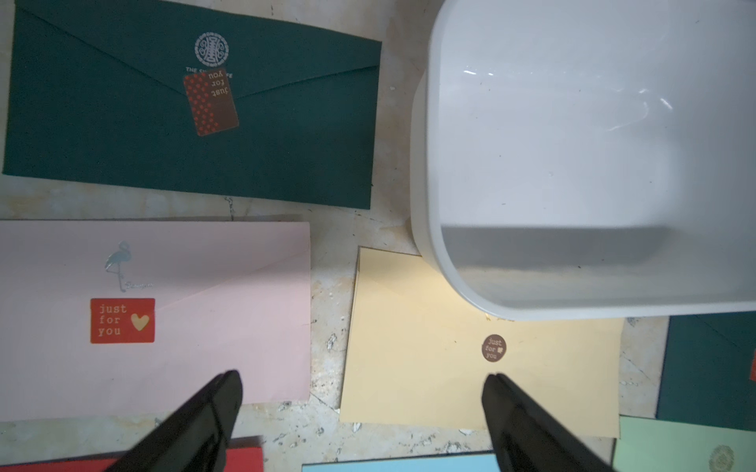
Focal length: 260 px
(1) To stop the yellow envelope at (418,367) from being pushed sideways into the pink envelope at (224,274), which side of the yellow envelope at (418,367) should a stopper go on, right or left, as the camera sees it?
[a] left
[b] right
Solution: [a]
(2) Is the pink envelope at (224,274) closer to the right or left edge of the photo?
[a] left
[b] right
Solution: [a]
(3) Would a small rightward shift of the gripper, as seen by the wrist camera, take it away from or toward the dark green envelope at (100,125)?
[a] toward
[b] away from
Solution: [b]
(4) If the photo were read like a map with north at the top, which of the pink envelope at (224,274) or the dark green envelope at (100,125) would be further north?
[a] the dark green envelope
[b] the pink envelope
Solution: [a]
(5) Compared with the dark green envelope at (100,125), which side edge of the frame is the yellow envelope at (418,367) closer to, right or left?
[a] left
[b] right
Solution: [b]
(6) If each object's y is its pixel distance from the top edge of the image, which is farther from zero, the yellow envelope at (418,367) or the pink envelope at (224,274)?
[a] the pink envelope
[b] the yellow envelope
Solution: [b]
